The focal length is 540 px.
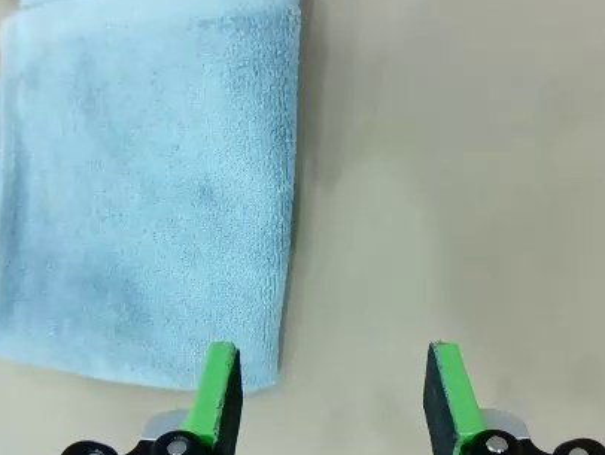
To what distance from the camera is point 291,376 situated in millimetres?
265

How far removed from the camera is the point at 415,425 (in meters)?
0.253

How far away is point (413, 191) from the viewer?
0.226 meters

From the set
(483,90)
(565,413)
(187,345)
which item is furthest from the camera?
(187,345)

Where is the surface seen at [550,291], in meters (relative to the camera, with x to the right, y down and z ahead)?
(0.109, 0.029, 0.220)

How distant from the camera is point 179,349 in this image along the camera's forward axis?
27.0 centimetres

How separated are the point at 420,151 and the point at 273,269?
0.084m

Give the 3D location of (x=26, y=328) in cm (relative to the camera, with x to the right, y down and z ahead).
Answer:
(-16.8, 6.2, 29.6)

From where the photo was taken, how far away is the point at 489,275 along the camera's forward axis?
0.740ft

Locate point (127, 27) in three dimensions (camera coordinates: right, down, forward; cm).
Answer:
(-8.6, -9.6, 24.1)

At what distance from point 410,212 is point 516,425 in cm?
13.4

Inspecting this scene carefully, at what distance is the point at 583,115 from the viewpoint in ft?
0.651

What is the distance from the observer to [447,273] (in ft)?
0.755

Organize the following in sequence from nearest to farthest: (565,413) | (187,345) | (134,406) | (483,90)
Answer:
1. (483,90)
2. (565,413)
3. (187,345)
4. (134,406)

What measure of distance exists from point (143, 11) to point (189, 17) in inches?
1.02

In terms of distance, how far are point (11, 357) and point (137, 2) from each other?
0.752 ft

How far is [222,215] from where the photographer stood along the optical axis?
0.248 meters

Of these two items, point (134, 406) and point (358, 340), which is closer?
point (358, 340)

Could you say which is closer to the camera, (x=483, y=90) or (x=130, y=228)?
(x=483, y=90)

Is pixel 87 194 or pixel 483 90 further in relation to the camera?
pixel 87 194

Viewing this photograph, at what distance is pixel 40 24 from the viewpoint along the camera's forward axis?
253mm

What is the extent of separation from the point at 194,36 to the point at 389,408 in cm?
20.0

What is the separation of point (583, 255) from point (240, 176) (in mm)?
156
